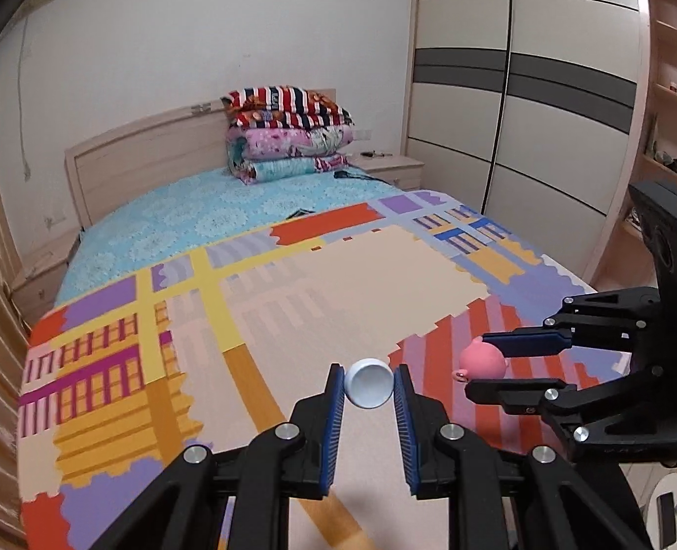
Depth to the wardrobe near column 517, row 110, please. Round it. Don't use digits. Answer: one hundred forty centimetres
What is the distance between the camera and the surface at column 246, row 329? Round it. Don't use digits. Answer: thirty centimetres
How far is the colourful foam mat near column 310, row 287 from me, looking through this camera? Round it. Don't use digits. Answer: thirty-five centimetres
So which is further, the surface at column 216, row 103 or the surface at column 282, row 212? Answer: the surface at column 216, row 103
which one is more distant the turquoise sheet near column 211, row 204 or the pink toy near column 483, row 363 Answer: the turquoise sheet
How far off is the small white bottle cap near column 369, row 382 from whoever took this picture? Round it. Don't use digits. Answer: twelve centimetres
What's the z-distance of the surface at column 237, row 115 from the camera? Round it. Don't use digits. Answer: one hundred thirty-two centimetres
How far is the surface at column 404, row 296 from where the picture was taken? Round it. Don't use digits. Answer: thirty-four centimetres
